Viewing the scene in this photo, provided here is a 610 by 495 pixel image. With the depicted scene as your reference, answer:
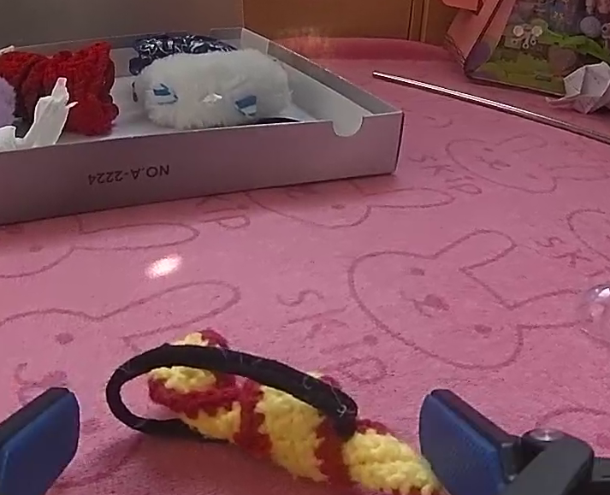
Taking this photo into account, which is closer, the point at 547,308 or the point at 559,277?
the point at 547,308

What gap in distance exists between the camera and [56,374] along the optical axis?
184 millimetres

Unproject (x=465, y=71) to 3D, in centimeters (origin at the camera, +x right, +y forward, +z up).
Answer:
(14.6, 54.8, 15.7)

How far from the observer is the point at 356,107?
365mm

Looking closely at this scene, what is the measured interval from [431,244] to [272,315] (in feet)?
0.30

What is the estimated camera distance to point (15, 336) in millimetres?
196

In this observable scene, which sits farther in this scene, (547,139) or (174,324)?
(547,139)

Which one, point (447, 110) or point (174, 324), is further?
point (447, 110)

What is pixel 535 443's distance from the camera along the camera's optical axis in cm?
10.3

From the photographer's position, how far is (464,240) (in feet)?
0.94

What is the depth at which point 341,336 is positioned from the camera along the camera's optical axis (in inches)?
8.45

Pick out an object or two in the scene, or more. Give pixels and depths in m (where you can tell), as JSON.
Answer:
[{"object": "knitted hair tie", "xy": [281, 439]}, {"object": "pink mat", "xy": [336, 259], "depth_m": 0.260}]

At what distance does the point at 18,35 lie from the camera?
43.8 centimetres

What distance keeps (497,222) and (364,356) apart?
0.442 ft

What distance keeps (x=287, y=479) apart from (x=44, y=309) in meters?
0.11

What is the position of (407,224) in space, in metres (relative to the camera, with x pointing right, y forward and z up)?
(0.048, 0.296, 0.011)

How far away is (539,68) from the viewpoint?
0.54m

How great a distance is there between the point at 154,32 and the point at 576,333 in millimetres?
394
